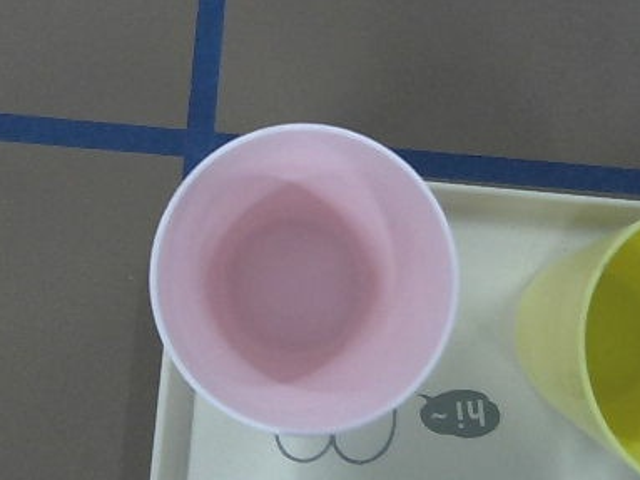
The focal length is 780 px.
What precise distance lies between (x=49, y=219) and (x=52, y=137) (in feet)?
0.096

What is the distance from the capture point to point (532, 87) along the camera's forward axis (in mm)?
293

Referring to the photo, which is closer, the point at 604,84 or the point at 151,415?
the point at 151,415

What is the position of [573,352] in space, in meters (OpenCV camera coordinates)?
(0.065, 0.029, 0.200)

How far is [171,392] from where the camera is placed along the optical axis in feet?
0.872

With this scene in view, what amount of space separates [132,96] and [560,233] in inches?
6.47

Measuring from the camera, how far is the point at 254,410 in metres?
0.198

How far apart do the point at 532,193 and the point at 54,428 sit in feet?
0.605

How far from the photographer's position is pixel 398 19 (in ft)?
0.955

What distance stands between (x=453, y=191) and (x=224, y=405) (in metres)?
0.127

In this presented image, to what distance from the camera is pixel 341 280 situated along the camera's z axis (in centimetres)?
27.4

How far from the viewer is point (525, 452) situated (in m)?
0.277

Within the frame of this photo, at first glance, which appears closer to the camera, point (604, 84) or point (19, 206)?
point (19, 206)

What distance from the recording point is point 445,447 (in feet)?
0.903

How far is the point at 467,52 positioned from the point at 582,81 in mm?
46

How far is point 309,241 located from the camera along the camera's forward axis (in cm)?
27.4

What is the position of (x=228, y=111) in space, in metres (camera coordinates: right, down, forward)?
(-0.034, -0.047, 0.283)

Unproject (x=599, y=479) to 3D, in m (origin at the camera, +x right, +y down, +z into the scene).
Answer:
(0.099, 0.084, 0.278)

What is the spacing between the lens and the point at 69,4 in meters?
0.281

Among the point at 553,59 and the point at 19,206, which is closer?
the point at 19,206

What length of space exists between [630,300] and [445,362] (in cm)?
7.1
